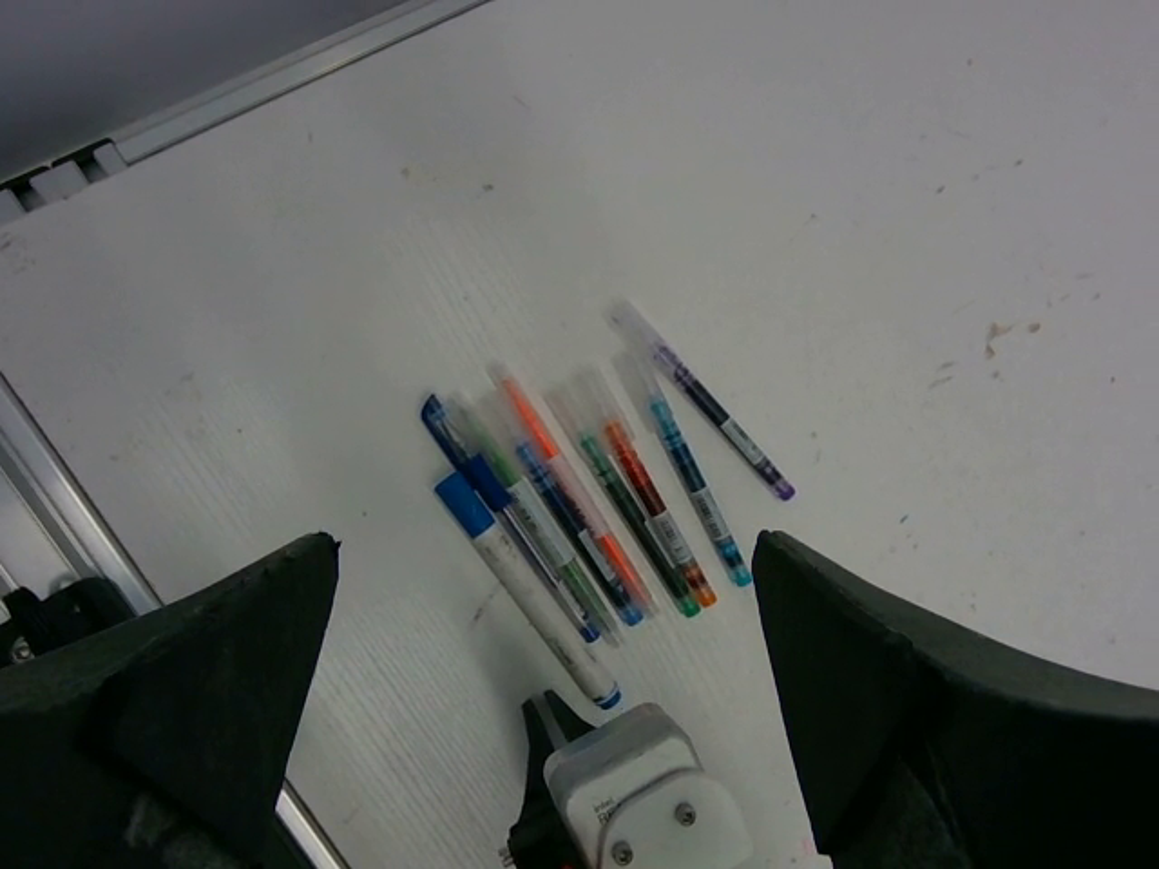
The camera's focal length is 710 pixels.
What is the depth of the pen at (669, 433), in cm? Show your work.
Physical size ~ 14.2 cm
Opposite edges: (625, 353), (750, 582)
Size in the image = sqrt((750 - 625)**2 + (582 - 353)**2) = 261 px
Distance = focal length * physical size / size in the image = 710 * 14.2 / 261 = 38.6 cm
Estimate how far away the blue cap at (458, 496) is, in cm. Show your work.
Physical size ~ 3.2 cm
Opposite edges: (445, 478), (484, 530)
Size in the image = sqrt((484 - 445)**2 + (530 - 478)**2) = 65 px
Distance = focal length * physical size / size in the image = 710 * 3.2 / 65 = 35.0 cm
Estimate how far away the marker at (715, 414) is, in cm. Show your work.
Physical size ~ 14.3 cm
Opposite edges: (615, 306), (790, 496)
Size in the image = sqrt((790 - 615)**2 + (496 - 306)**2) = 258 px
Distance = focal length * physical size / size in the image = 710 * 14.3 / 258 = 39.4 cm
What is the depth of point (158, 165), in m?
0.320
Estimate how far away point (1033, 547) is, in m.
0.440
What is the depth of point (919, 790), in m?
0.082
